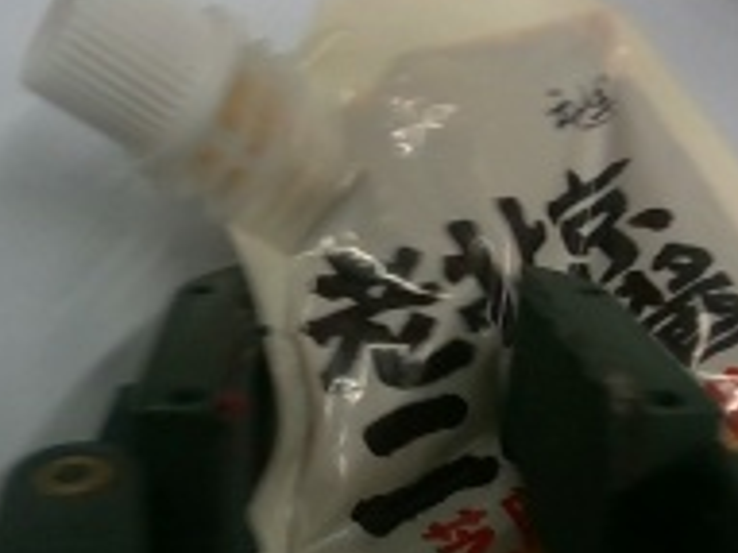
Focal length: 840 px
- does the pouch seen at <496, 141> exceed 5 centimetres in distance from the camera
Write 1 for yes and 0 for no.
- 1
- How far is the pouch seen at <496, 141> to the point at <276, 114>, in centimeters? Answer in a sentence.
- The actual distance between the pouch seen at <496, 141> and the point at <276, 114> is close to 2.8 centimetres.
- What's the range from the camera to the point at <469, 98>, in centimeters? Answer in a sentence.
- The point at <469, 98> has a depth from the camera of 10.6 centimetres.
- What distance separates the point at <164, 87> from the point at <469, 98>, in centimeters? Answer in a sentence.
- The distance of the point at <164, 87> from the point at <469, 98> is about 3.7 centimetres.
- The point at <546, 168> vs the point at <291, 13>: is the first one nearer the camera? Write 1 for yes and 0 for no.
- 1
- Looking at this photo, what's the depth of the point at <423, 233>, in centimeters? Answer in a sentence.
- As far as I can tell, the point at <423, 233> is 9.6 centimetres from the camera.
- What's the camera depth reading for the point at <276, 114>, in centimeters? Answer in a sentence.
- The z-distance from the camera to the point at <276, 114> is 9.1 centimetres.
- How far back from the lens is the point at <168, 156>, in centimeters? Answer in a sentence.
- Looking through the camera, the point at <168, 156> is about 9.9 centimetres away.
